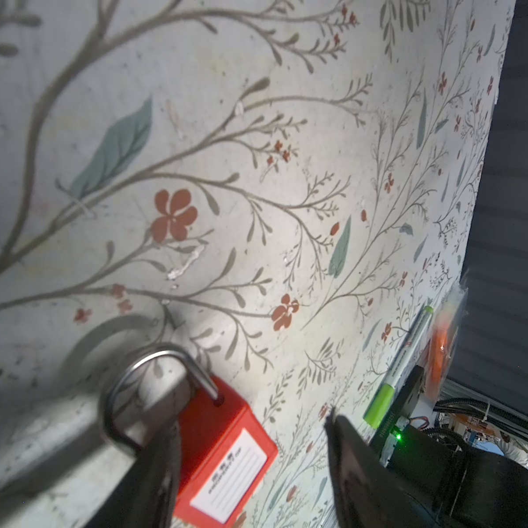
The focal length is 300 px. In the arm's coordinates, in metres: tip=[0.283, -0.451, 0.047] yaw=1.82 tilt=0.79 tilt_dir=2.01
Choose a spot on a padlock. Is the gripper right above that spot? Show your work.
Padlock: at (229, 452)
Spot straight below the gripper: (220, 408)
Error right in the image: about -0.001 m
Error up in the image: about -0.015 m
Image right, in the arm's axes = (cos(yaw), sin(yaw)) = (cos(1.82), sin(1.82)) = (-0.247, 0.969)
Image up, in the arm's axes = (-sin(yaw), cos(yaw)) = (-0.969, -0.247)
Move = error right * image right + error up * image up = -0.001 * (-0.247, 0.969) + (-0.015) * (-0.969, -0.247) = (0.015, 0.003) m
Target = tip + move = (0.283, -0.451) + (0.015, 0.003) = (0.298, -0.448) m
Length of the move = sqrt(0.015^2 + 0.003^2) = 0.015 m
Lined up (within 0.02 m)? 0.015 < 0.02, so yes
